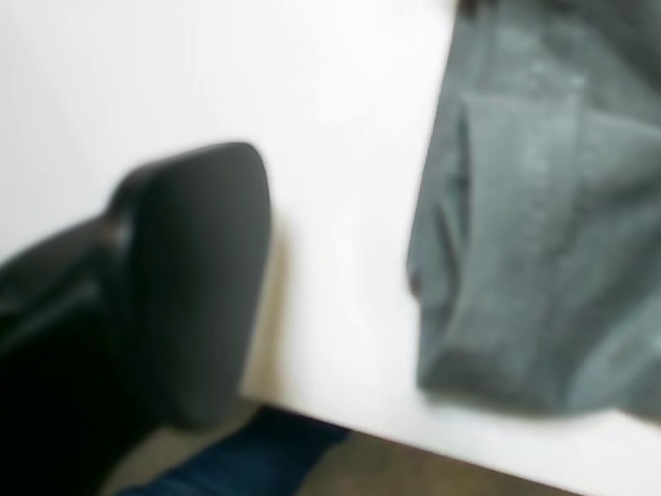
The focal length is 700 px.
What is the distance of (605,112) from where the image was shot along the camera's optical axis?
107 mm

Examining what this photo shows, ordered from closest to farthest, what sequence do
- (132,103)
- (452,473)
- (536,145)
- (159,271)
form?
(159,271) → (536,145) → (132,103) → (452,473)

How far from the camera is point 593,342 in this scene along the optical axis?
4.76 inches

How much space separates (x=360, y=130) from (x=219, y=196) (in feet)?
0.169

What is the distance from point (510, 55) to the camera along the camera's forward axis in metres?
0.112

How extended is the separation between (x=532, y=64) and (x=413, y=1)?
2.4cm

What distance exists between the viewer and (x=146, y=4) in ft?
0.478

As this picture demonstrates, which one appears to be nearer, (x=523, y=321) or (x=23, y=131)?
(x=523, y=321)

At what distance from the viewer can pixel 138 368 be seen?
74 millimetres

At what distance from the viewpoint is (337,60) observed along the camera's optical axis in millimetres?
131

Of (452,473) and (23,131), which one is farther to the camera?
(452,473)

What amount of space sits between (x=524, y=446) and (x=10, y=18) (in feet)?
0.449

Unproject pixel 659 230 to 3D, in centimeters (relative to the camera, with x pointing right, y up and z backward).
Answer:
(5.5, 0.3, -10.9)

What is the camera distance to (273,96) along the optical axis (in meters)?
0.140

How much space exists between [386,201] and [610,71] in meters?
0.050

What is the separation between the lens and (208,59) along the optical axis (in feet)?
0.471

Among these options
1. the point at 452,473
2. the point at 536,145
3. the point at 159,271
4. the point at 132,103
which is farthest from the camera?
the point at 452,473

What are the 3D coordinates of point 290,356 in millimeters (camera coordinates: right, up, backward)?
(-8, -23, -158)

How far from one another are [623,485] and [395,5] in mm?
102

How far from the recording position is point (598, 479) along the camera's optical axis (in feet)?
0.437

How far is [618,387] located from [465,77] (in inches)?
2.47

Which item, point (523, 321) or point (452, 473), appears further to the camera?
point (452, 473)

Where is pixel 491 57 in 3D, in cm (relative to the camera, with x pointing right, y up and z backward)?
(2.7, 3.2, -11.4)
